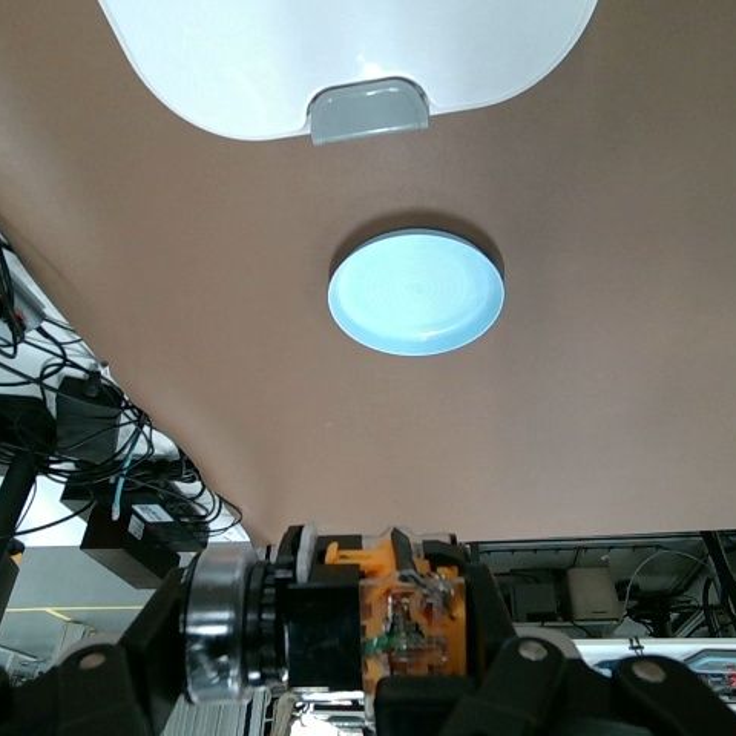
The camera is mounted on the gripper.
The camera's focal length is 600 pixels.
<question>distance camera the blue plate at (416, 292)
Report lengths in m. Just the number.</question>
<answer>0.651</answer>
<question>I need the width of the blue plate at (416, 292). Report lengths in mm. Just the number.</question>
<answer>188</answer>
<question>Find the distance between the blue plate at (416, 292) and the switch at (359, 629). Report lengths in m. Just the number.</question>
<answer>0.543</answer>
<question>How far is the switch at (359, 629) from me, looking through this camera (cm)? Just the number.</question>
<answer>13.0</answer>
